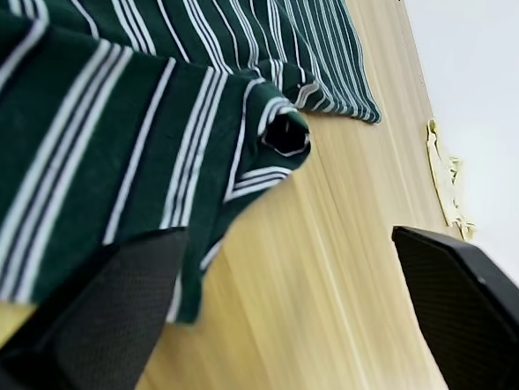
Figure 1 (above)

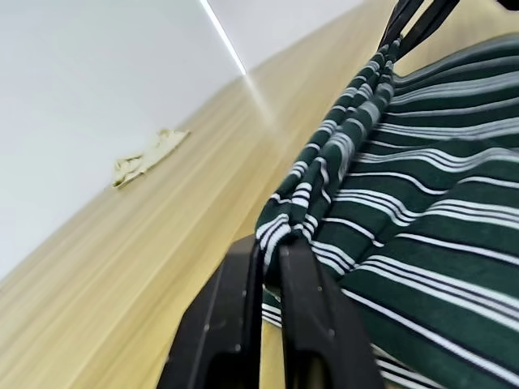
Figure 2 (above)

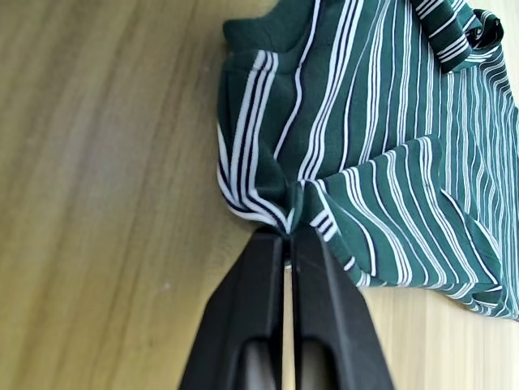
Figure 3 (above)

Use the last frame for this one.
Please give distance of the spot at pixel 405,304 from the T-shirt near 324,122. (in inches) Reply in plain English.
About 5.2 inches.

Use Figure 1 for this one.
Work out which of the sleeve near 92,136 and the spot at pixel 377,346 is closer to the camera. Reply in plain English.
The sleeve near 92,136, I think.

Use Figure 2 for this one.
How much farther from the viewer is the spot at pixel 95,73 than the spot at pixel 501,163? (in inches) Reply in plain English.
19.2 inches, approximately.

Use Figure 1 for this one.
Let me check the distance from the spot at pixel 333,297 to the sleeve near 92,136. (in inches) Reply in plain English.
Estimated: 7.1 inches.

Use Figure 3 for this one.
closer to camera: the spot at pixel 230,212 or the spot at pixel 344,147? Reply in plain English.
The spot at pixel 230,212 is closer.

